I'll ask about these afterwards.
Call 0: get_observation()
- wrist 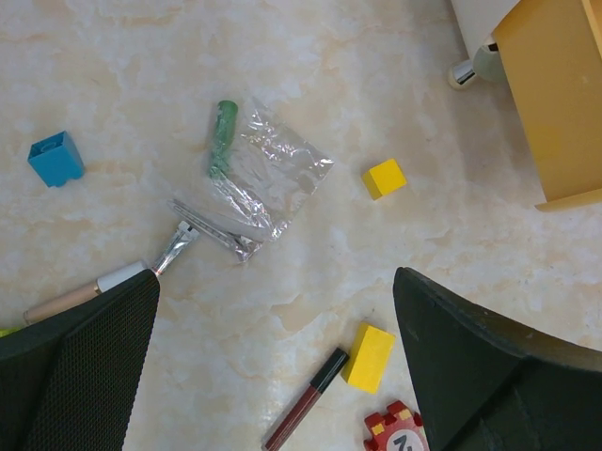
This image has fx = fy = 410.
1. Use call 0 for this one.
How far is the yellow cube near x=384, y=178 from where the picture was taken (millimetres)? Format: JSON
{"estimate_mm": 349}
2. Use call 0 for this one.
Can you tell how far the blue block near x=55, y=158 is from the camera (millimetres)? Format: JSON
{"estimate_mm": 318}
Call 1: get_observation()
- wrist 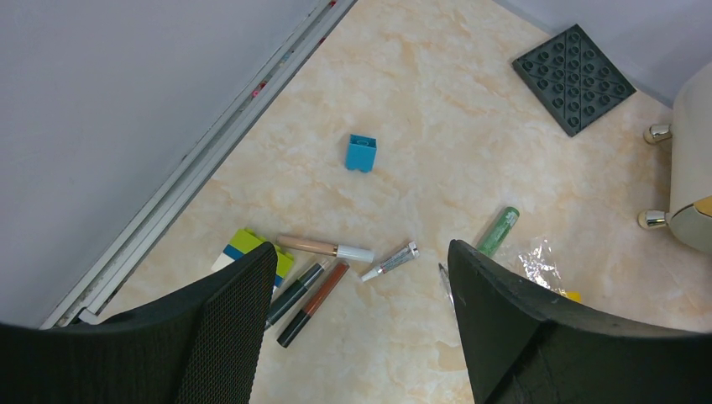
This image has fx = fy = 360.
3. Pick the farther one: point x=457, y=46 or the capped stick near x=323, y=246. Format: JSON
{"estimate": "point x=457, y=46"}
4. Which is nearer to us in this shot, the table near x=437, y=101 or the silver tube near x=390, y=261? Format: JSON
{"estimate": "silver tube"}
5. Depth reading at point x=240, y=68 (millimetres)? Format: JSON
{"estimate_mm": 431}
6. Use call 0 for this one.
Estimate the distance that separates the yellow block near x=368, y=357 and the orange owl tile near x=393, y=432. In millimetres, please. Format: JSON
{"estimate_mm": 65}
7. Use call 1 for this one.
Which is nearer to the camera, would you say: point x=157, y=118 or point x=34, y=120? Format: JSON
{"estimate": "point x=34, y=120"}
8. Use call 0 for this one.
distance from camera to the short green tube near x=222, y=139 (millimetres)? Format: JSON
{"estimate_mm": 348}
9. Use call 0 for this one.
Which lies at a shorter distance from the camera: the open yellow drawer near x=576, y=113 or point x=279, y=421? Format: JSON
{"estimate": "open yellow drawer near x=576, y=113"}
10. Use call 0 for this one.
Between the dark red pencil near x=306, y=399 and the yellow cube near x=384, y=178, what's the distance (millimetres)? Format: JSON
{"estimate_mm": 195}
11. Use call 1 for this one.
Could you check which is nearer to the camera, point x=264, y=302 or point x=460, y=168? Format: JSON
{"estimate": "point x=264, y=302"}
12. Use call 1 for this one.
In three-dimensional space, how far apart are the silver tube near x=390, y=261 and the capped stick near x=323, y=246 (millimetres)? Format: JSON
{"estimate_mm": 75}
